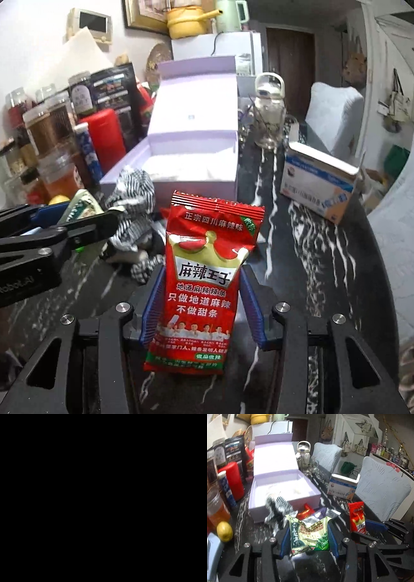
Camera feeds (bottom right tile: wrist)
| more distant of the green pack at pixel <310, 538> / the box at pixel <286, 489> | the box |
| true distance the green pack at pixel <310, 538> to point <358, 550> | 6.3 cm |
| point <324, 471> camera range | 62.1 cm |
| further back: point <335, 517> or point <282, 542> | point <335, 517> |
| nearest to cam (point <329, 510>|point <369, 505>) | point <329, 510> |
| camera depth of point <243, 454> | 30.2 cm |
| point <358, 550> distance from viewpoint | 6.5 cm |
